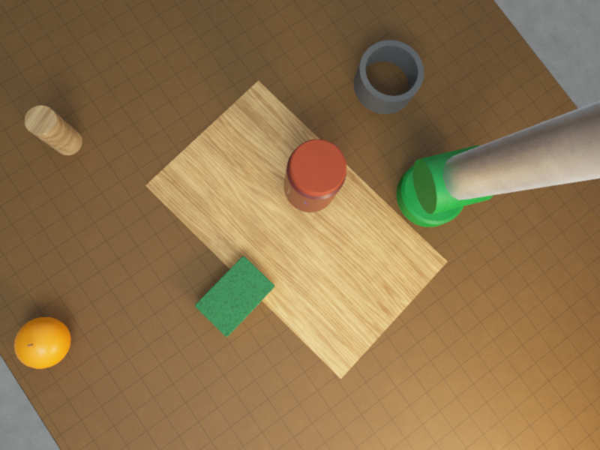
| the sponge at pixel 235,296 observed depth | 26.1 inches |
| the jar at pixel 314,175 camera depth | 23.5 inches |
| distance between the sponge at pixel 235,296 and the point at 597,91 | 68.4 inches |
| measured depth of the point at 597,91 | 71.1 inches |
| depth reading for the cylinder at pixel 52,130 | 24.3 inches |
